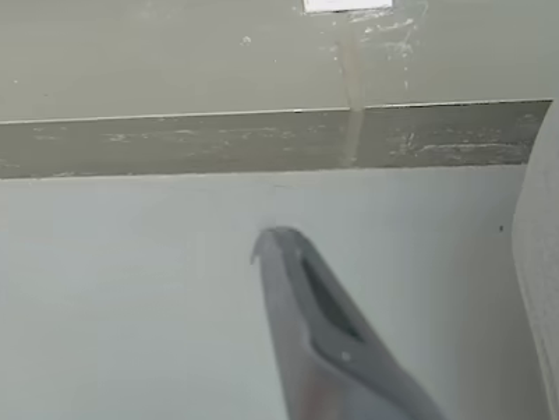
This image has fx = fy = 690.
(1) Along the viewing direction, how far away is point (368, 237)?
Solution: 56.6 cm.
(2) Where along the depth axis is point (505, 293), counting from the camera?
Solution: 54.0 cm.
(3) In this picture, how far from the camera is point (423, 318)?
Solution: 52.5 cm.
(4) Checking: how far is point (494, 31) from my camera right now?
Solution: 60.6 cm.
